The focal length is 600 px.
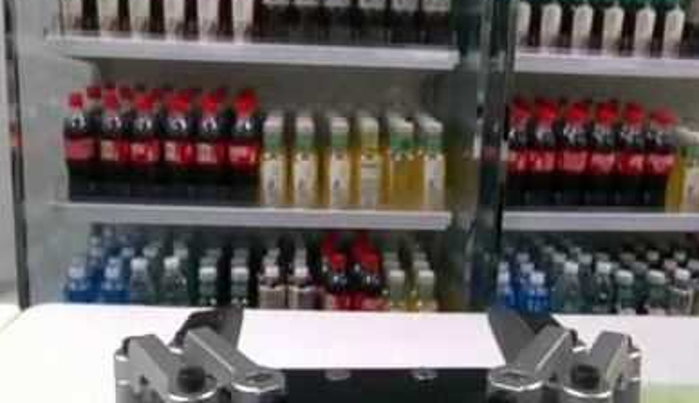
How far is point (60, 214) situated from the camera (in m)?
1.29

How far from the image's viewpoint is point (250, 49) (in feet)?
4.09

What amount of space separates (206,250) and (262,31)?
553 millimetres

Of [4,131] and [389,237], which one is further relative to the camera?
[4,131]

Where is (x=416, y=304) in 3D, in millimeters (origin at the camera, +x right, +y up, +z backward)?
(154, -238, -1411)

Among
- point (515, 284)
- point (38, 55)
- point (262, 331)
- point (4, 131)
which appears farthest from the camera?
point (4, 131)

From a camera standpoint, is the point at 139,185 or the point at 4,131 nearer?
the point at 139,185

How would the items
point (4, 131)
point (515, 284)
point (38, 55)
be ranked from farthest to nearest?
point (4, 131) > point (515, 284) > point (38, 55)

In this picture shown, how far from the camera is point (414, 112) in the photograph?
1.58m

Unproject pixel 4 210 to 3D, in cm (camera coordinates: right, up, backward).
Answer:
(-111.3, -2.9, -188.3)

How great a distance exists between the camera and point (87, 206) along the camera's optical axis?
1276 millimetres

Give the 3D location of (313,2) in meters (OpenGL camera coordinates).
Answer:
(-0.080, 0.435, -1.282)

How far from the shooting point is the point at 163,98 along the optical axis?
4.488ft

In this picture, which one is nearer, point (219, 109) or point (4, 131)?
point (219, 109)

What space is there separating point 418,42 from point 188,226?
742 millimetres

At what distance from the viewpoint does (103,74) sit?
154.7cm

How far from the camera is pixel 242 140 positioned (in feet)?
4.28

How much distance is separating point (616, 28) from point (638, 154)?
0.30 metres

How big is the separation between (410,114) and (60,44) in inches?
31.94

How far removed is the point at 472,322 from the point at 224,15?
93.7 centimetres

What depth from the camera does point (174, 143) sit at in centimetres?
128.9

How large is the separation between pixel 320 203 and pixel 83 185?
52.7 centimetres

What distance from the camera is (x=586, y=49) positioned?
4.492 feet
